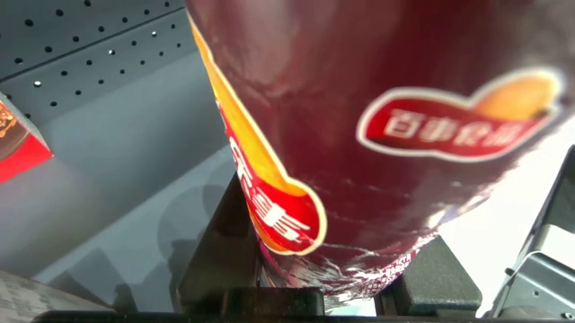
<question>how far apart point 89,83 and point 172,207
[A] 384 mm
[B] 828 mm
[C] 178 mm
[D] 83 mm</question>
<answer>[C] 178 mm</answer>
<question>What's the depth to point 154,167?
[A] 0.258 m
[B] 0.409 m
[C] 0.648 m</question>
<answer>[A] 0.258 m</answer>
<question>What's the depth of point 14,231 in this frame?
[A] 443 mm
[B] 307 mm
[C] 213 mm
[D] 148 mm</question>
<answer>[C] 213 mm</answer>
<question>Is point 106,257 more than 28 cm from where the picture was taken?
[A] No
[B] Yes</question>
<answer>[A] No</answer>
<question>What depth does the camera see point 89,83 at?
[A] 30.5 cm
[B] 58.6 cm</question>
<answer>[A] 30.5 cm</answer>
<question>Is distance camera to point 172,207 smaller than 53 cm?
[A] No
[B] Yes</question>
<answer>[B] Yes</answer>
